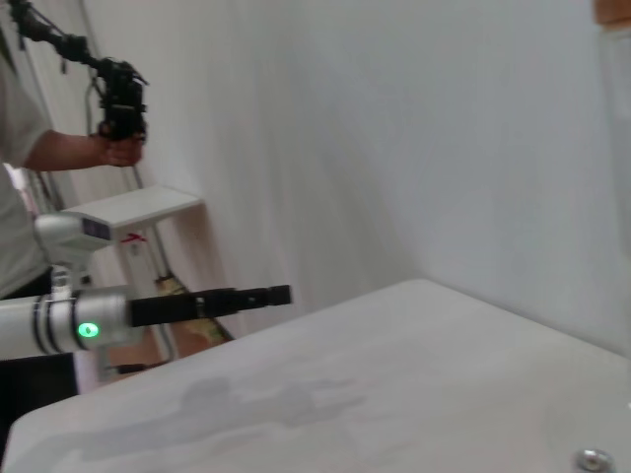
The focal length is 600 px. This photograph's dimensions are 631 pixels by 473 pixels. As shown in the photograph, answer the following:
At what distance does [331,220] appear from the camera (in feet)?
3.89

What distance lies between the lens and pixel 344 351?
770 millimetres

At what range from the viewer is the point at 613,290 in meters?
0.64

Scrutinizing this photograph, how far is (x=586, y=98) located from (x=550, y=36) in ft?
0.24

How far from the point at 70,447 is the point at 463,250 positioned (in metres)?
0.55

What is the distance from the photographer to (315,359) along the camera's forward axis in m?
0.77

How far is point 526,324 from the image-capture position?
0.75 m

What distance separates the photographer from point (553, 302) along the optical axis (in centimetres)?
71.8

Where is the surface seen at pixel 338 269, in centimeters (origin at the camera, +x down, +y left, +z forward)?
(6.5, -3.4, 122.9)

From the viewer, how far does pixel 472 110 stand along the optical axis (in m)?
0.74

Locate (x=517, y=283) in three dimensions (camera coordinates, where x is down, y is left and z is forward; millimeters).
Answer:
(58, -248, 763)

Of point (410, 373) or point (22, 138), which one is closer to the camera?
point (410, 373)

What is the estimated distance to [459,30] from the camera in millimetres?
713

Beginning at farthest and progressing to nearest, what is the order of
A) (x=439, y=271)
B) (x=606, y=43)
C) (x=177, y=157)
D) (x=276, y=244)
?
(x=177, y=157), (x=276, y=244), (x=439, y=271), (x=606, y=43)

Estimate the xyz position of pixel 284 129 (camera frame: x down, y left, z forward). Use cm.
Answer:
(-22.9, 7.9, 125.6)

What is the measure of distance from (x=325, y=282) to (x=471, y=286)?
1.673 feet

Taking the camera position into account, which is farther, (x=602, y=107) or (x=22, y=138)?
(x=22, y=138)

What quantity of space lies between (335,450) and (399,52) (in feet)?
1.75

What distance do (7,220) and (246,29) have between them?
609 millimetres

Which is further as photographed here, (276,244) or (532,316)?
(276,244)

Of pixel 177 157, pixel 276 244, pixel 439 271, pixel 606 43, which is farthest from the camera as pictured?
pixel 177 157

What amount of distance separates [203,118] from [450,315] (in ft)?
3.83

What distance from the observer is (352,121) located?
3.273 ft
